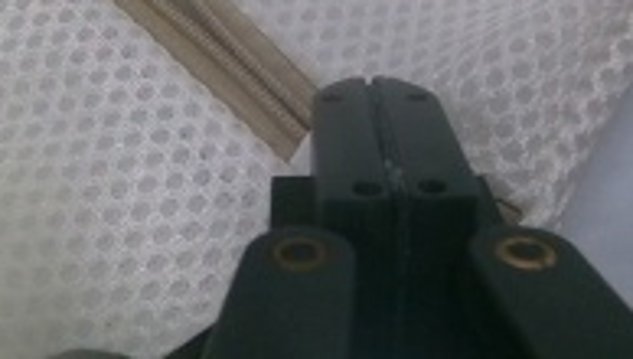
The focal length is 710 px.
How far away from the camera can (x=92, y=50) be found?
4.07 inches

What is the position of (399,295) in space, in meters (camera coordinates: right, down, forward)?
(0.009, 0.012, 0.078)

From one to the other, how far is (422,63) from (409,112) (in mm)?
18

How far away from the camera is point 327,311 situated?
2.49 inches

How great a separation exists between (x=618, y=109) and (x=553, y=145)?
0.057 ft

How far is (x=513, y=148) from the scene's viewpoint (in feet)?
0.306

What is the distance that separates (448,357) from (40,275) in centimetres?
5.2

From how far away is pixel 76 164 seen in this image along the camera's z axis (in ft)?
0.321

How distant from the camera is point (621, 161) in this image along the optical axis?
0.110 m

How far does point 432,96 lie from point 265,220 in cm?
2.7

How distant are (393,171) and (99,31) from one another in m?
0.053

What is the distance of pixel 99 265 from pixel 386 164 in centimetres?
4.0

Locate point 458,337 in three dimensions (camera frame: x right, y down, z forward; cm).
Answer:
(1.5, 1.6, 7.7)

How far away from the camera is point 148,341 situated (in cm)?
9.0

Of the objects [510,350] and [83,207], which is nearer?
[510,350]

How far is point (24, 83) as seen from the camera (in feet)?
0.335

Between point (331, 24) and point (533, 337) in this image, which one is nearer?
point (533, 337)

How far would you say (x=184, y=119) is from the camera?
9.9 centimetres

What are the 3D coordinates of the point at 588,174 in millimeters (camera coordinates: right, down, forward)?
(37, -1, 98)

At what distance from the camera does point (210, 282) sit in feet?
0.301

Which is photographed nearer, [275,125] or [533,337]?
[533,337]
